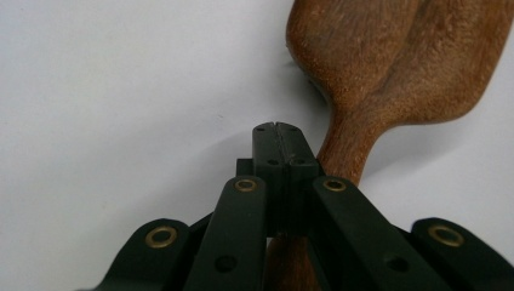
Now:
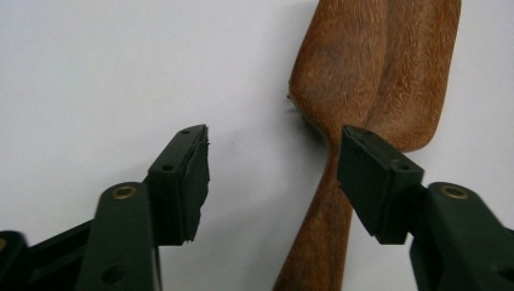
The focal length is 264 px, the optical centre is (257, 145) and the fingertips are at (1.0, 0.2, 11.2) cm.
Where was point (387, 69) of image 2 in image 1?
[424, 5]
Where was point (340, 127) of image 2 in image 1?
[347, 88]
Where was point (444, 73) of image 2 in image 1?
[510, 10]
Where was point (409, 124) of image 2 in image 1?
[445, 85]
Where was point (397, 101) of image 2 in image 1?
[432, 52]
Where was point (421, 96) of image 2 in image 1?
[469, 45]
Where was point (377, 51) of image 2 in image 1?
out of view
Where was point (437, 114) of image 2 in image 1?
[488, 72]
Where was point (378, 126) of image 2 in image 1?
[402, 88]
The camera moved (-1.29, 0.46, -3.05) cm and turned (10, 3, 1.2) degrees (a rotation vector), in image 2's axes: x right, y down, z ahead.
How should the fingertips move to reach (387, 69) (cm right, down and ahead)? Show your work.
In image 1: (424, 5)
Lens distortion: small
Corrected for the turn = (424, 5) rotated by (-10, -3, -1.2) degrees = (392, 60)
Parallax in y = 60 - 69 = -9 px, too small to triangulate
Depth by eye ≈ 13.6 cm
Right of the camera = (x - centre x) × depth / focal length = (387 - 257) × 13.6 / 264 = 6.7 cm
Down from the camera = (y - centre y) × depth / focal length = (69 - 145) × 13.6 / 264 = -3.9 cm
Offset = (right, down, depth) - fingertips = (6.7, -3.9, 13.6) - (1.0, 0.2, 11.2) = (5.7, -4.1, 2.4) cm
Between the fingers? no
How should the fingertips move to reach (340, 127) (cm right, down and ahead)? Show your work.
In image 1: (347, 88)
Lens distortion: small, but the point shifts too little to triangulate reliably
Depth by eye ≈ 13.0 cm
Right of the camera = (x - centre x) × depth / focal length = (340 - 257) × 13.0 / 264 = 4.1 cm
Down from the camera = (y - centre y) × depth / focal length = (127 - 145) × 13.0 / 264 = -0.9 cm
Offset = (right, down, depth) - fingertips = (4.1, -0.9, 13.0) - (1.0, 0.2, 11.2) = (3.1, -1.1, 1.8) cm
Between the fingers? no
